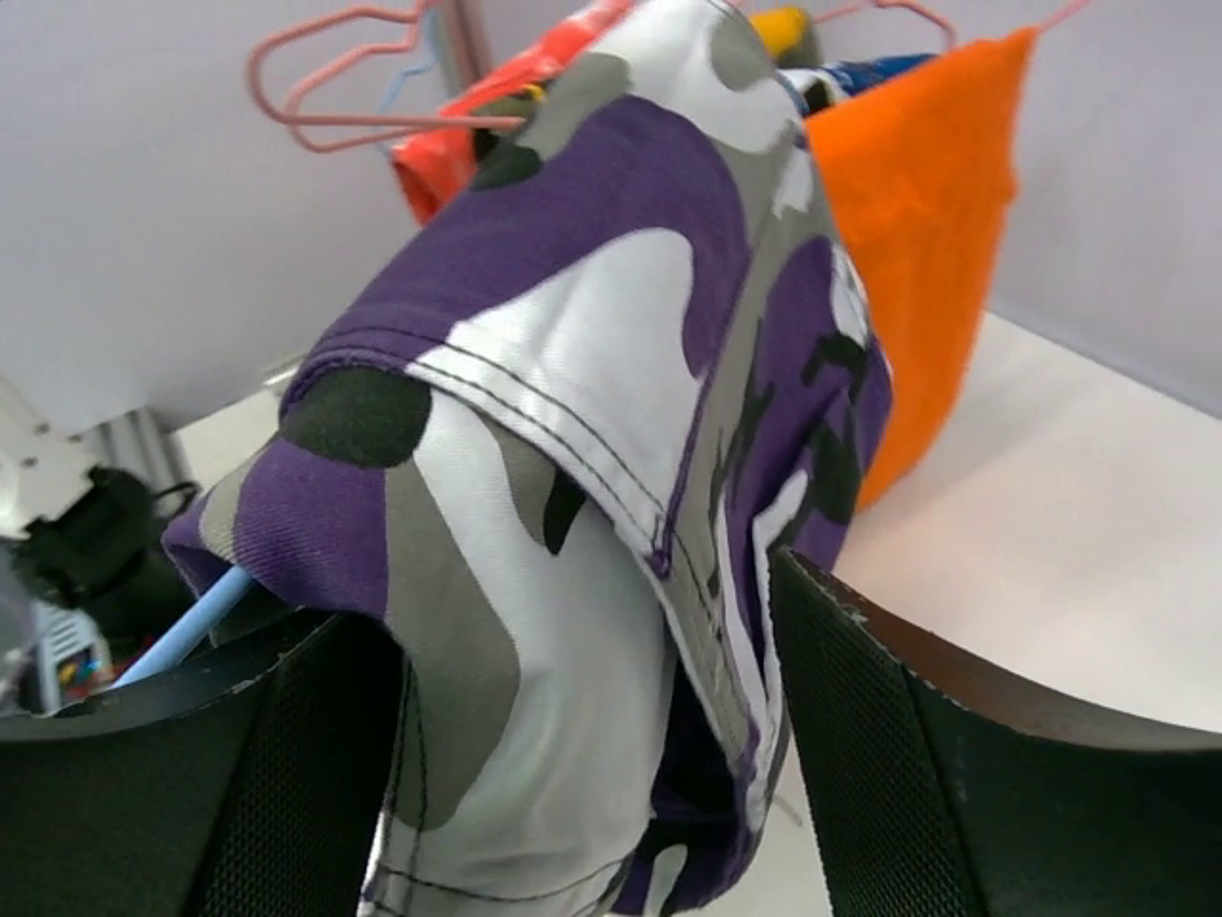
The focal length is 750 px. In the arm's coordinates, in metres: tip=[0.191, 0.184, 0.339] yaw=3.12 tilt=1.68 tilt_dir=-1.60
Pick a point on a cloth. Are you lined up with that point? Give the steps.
Cloth: at (655, 329)
Spot straight below the gripper: (592, 566)
Offset right in the image ≈ 0.016 m
Offset up in the image ≈ 0.036 m
Image right, in the arm's axes = (cos(yaw), sin(yaw)) = (cos(3.12), sin(3.12)) = (-1.000, 0.022)
Image up, in the arm's axes = (-sin(yaw), cos(yaw)) = (-0.022, -1.000)
Move = offset right × image right + offset up × image up = 0.016 × (-1.000, 0.022) + 0.036 × (-0.022, -1.000) = (-0.017, -0.036) m
New position = tip + move = (0.191, 0.184) + (-0.017, -0.036) = (0.174, 0.148) m
Distance to move = √((-0.017)² + (-0.036)²) = 0.040 m
Lined up (within 0.02 m)? 0.040 ≥ 0.02, so no
